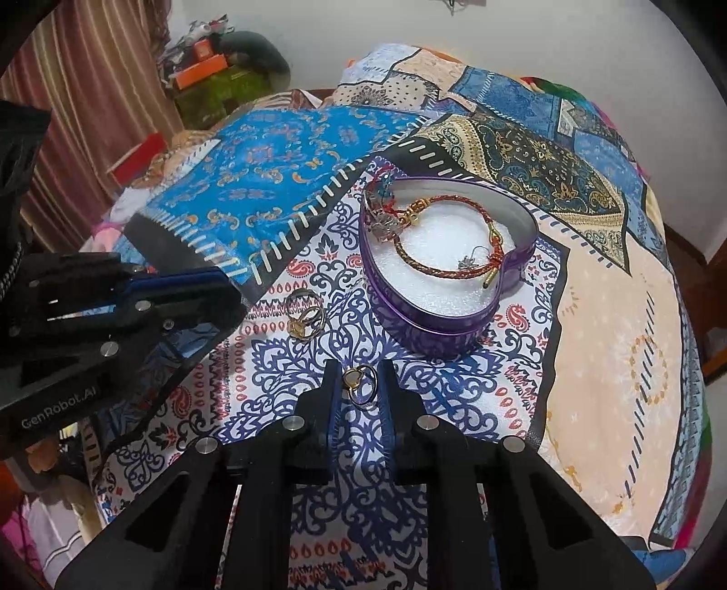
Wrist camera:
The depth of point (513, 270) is 5 inches.
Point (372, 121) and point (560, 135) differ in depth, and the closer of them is point (372, 121).
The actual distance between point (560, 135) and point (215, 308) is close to 27 inches.
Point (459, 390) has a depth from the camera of 4 inches.
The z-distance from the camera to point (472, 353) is 5 inches.
